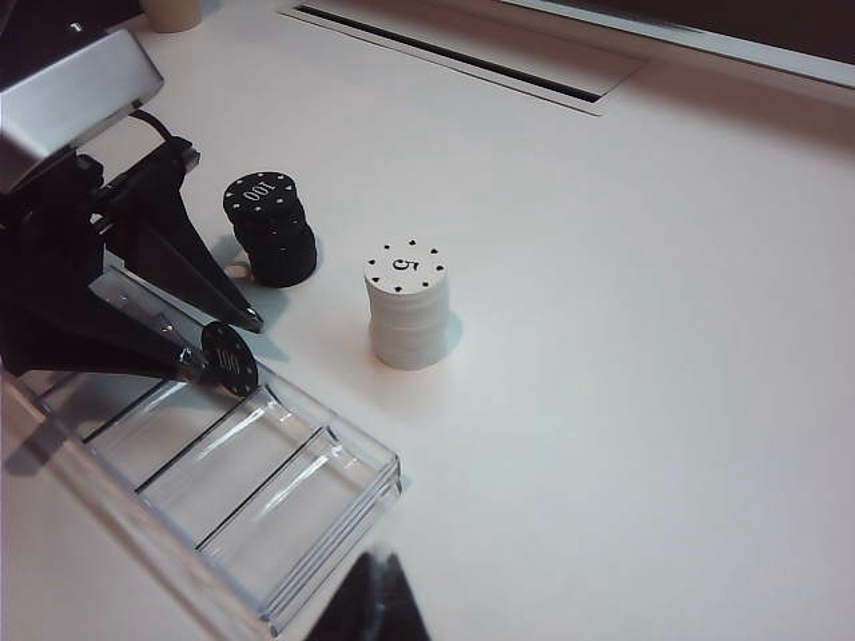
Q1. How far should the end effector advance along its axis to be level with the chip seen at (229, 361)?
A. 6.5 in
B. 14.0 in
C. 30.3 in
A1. A. 6.5 in

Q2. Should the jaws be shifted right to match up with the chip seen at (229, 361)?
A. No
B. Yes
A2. A. No

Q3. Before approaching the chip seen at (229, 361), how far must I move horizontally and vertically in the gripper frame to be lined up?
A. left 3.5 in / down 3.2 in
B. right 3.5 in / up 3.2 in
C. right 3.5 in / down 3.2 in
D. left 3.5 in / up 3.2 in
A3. A. left 3.5 in / down 3.2 in

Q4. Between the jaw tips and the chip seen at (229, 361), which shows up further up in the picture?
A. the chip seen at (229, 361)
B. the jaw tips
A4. A. the chip seen at (229, 361)

